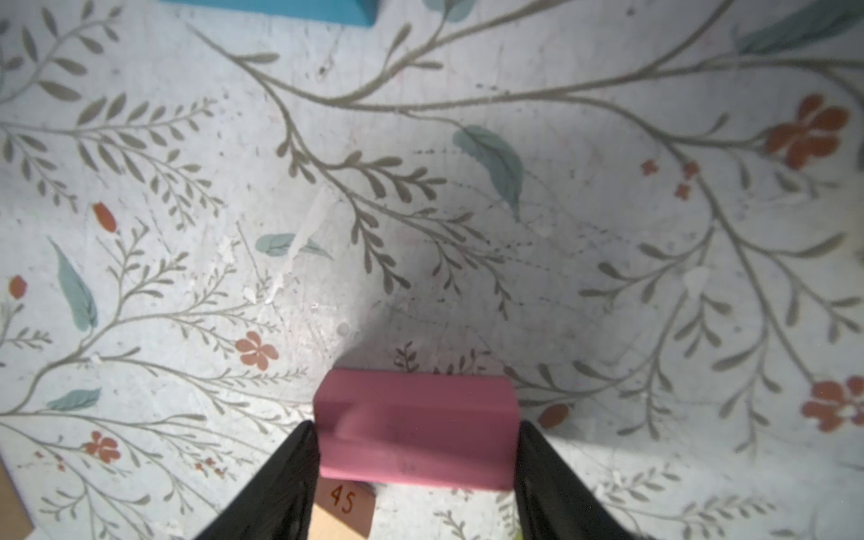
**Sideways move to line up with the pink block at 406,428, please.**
4 mm left.

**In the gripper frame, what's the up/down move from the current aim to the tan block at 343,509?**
31 mm down.

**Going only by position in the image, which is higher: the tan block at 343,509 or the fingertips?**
The fingertips.

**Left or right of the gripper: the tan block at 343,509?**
Left.

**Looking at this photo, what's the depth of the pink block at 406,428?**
Approx. 86 mm.

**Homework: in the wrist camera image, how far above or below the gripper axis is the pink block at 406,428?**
11 mm up.

